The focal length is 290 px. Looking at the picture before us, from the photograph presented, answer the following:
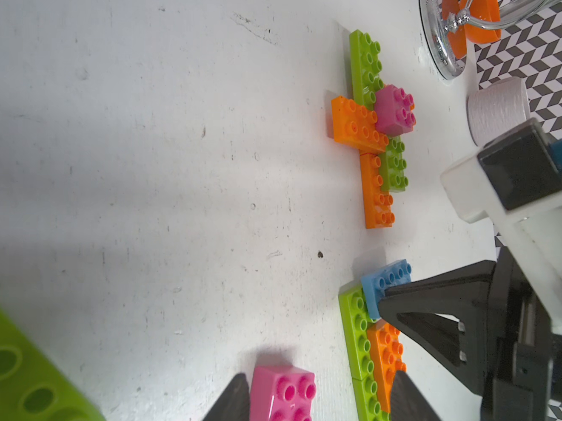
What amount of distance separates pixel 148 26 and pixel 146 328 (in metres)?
0.134

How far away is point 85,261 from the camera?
0.390ft

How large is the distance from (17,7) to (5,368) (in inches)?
4.66

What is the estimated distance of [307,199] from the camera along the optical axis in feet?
0.679

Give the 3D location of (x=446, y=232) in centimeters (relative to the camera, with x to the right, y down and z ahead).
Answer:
(23.5, 2.9, 38.7)

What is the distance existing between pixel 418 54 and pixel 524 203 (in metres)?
0.337

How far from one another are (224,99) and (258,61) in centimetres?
4.1

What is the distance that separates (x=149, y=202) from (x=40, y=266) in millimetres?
44

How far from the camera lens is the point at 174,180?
145mm

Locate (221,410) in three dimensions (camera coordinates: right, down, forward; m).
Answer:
(-0.015, 0.050, 0.076)

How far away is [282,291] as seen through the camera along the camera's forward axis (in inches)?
7.22

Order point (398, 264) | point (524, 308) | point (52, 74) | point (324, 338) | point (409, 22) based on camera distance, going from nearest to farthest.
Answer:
point (52, 74) < point (524, 308) < point (324, 338) < point (398, 264) < point (409, 22)

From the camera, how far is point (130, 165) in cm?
13.4

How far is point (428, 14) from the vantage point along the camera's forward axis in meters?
0.400

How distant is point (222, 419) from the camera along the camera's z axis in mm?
72

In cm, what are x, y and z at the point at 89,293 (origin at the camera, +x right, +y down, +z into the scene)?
(-7.5, 3.1, 11.9)

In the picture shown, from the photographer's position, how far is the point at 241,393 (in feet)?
0.277

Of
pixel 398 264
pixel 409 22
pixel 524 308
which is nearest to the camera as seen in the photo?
pixel 524 308

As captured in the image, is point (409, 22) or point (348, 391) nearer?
point (348, 391)

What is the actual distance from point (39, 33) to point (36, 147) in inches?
1.65

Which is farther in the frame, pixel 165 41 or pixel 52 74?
pixel 165 41

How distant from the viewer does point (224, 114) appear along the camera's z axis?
169 millimetres
